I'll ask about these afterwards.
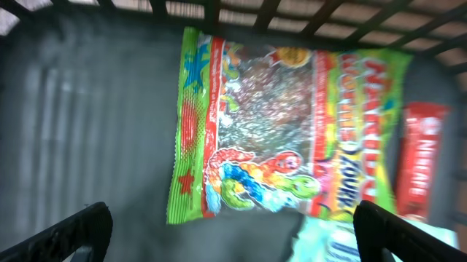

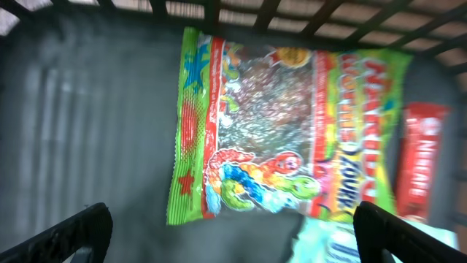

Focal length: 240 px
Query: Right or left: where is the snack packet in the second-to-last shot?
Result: right
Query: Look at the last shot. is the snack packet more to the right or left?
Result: right
